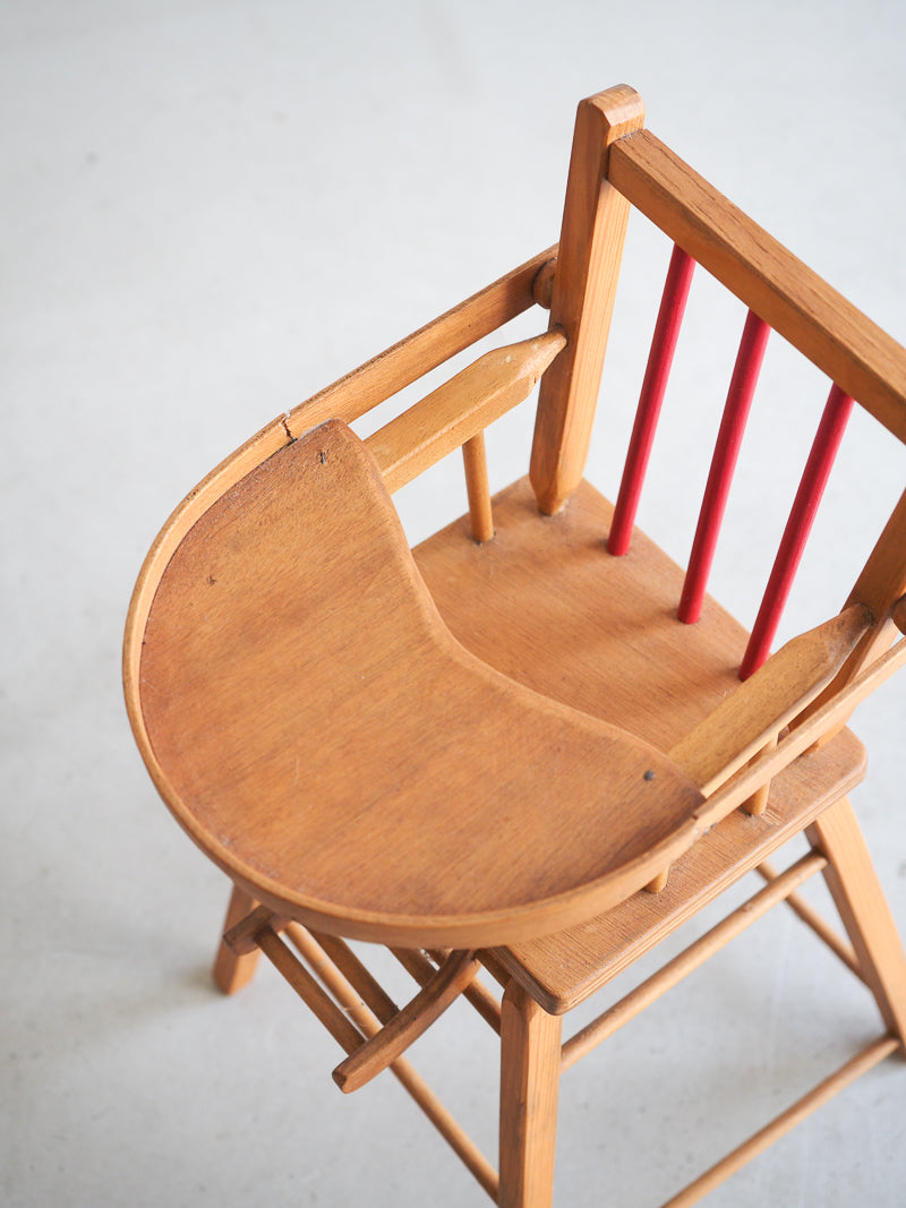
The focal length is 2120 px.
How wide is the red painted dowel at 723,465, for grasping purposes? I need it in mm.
Roughly 10 millimeters.
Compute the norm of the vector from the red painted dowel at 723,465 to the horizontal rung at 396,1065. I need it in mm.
Roughly 353 millimeters.
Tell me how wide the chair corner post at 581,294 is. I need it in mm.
Roughly 26 millimeters.
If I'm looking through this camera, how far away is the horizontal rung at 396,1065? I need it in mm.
Roughly 1057 millimeters.
